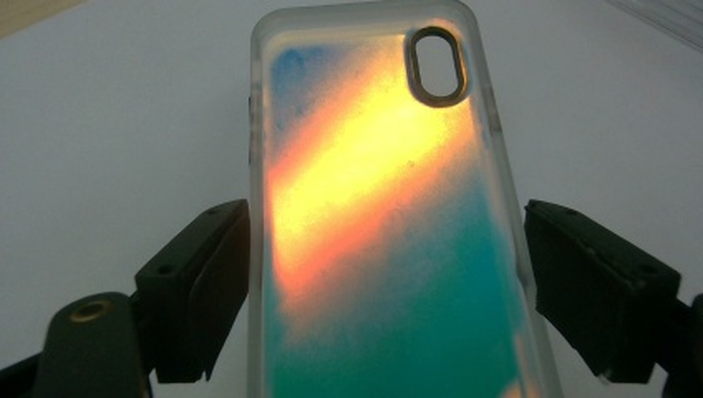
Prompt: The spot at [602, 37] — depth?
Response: The spot at [602, 37] lies at roughly 19.9 centimetres from the camera.

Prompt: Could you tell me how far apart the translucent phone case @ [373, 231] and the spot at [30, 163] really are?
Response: The distance of the translucent phone case @ [373, 231] from the spot at [30, 163] is about 18.5 centimetres.

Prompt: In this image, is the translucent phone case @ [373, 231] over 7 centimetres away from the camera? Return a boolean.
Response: true

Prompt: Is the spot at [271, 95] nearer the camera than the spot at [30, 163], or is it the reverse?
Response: Of the spot at [271, 95] and the spot at [30, 163], the camera is closer to the spot at [271, 95].

